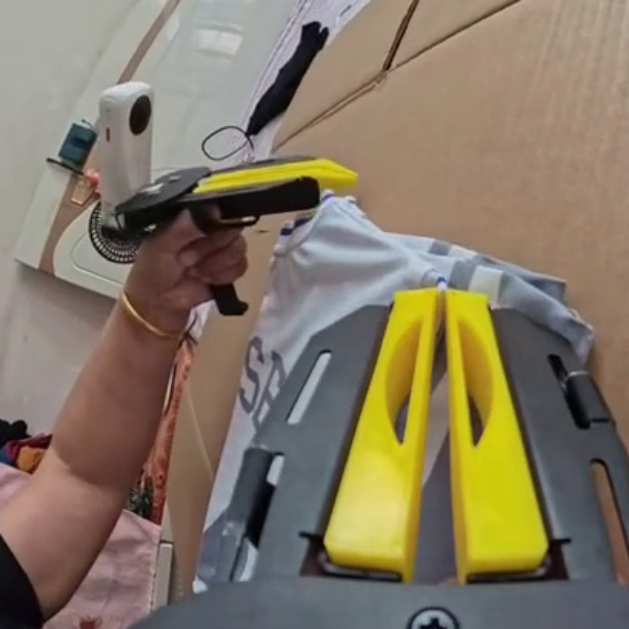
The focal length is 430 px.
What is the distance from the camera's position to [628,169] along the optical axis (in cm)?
20.4

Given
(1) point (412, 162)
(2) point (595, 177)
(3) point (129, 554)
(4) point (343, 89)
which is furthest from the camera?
(3) point (129, 554)

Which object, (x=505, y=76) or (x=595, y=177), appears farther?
(x=505, y=76)

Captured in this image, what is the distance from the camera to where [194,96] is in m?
2.144

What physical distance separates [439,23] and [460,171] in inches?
13.40

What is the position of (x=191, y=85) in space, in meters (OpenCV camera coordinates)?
(-0.719, -1.200, 2.139)

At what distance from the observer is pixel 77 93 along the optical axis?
2068 millimetres

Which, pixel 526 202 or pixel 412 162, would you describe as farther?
pixel 412 162

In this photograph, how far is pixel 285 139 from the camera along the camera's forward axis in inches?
48.07

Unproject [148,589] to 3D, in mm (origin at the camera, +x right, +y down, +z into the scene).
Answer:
(-816, 1210, 1701)

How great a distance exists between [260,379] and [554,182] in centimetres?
48.8

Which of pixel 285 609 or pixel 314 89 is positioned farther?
pixel 314 89

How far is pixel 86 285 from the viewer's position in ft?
6.862

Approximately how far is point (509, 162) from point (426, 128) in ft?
0.577

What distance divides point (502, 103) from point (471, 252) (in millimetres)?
165

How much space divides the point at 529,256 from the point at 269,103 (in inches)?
63.59

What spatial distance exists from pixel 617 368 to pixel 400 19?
78.6cm

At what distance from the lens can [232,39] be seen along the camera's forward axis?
2180 mm

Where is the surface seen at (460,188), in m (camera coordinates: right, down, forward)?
(0.128, -0.114, 0.360)

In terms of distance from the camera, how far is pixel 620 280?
0.640ft

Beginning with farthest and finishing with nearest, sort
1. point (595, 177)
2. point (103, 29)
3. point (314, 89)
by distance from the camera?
1. point (103, 29)
2. point (314, 89)
3. point (595, 177)

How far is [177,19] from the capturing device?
211.7cm

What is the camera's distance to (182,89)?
213.0 cm
